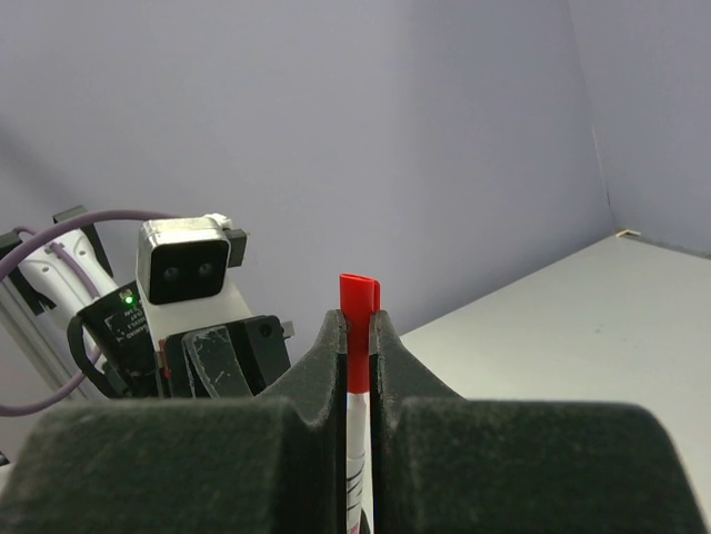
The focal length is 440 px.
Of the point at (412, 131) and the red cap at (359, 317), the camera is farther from the point at (412, 131).
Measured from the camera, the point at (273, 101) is 67.4 cm away.
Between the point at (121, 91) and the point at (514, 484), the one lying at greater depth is the point at (121, 91).
